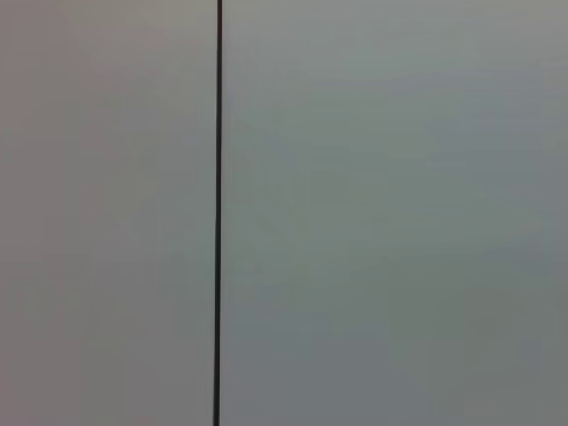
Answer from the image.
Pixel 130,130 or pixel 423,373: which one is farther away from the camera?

Pixel 130,130.

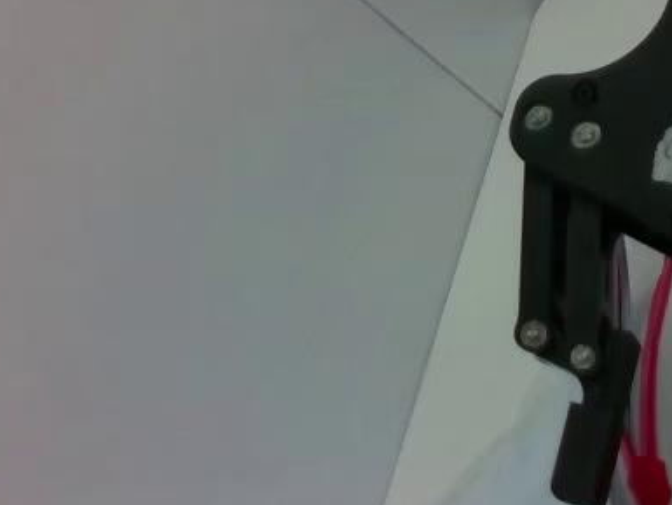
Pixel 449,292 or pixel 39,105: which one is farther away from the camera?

Pixel 449,292.

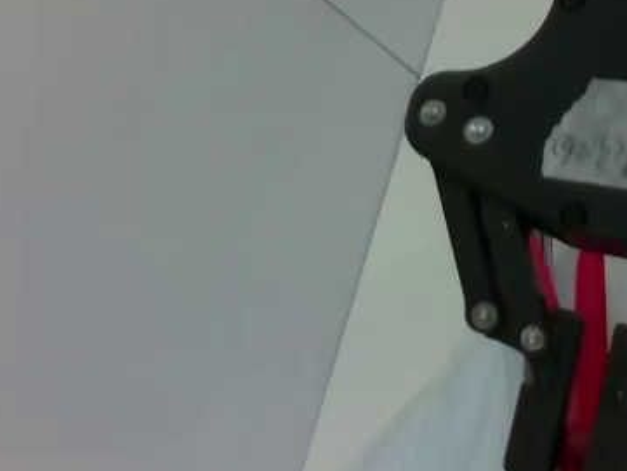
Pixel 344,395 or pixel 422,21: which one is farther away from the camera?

Pixel 422,21.

